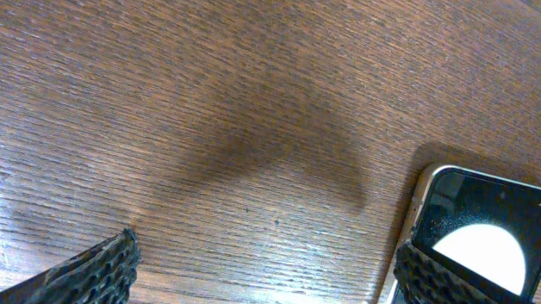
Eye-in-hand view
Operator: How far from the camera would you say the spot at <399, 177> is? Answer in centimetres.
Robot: About 11.4 centimetres
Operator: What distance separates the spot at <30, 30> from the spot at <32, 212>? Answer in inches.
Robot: About 2.3 inches
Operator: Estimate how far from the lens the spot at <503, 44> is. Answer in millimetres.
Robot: About 116 millimetres
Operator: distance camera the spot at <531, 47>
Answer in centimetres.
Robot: About 11.9 centimetres
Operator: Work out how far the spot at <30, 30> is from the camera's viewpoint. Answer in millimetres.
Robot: About 86 millimetres
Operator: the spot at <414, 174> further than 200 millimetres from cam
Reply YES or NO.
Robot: NO
